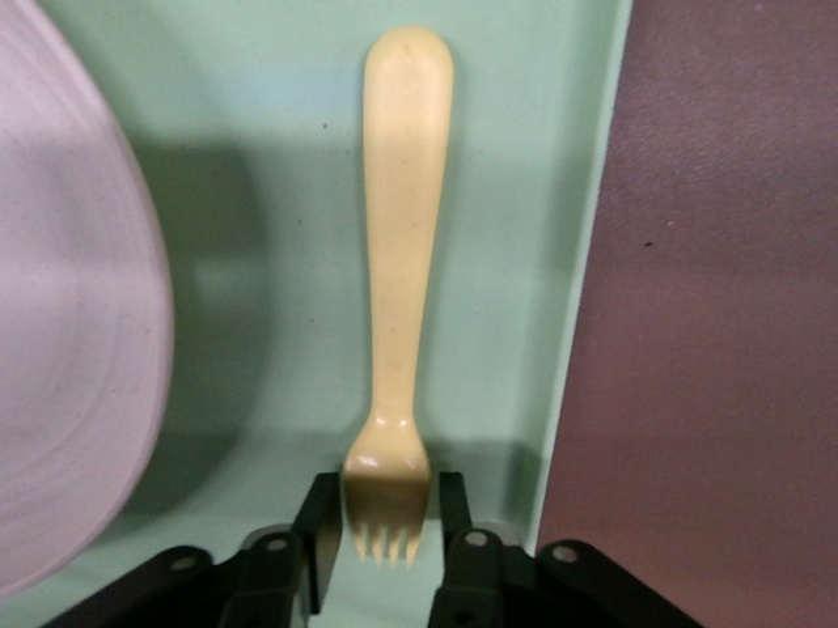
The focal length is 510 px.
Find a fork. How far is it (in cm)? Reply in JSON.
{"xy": [409, 72], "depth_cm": 11.4}
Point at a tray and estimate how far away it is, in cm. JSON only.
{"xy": [233, 97], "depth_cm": 12.6}
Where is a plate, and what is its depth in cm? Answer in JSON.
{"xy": [85, 301], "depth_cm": 14.2}
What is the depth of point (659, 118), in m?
0.128
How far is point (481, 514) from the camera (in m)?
0.162
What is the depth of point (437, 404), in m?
0.151
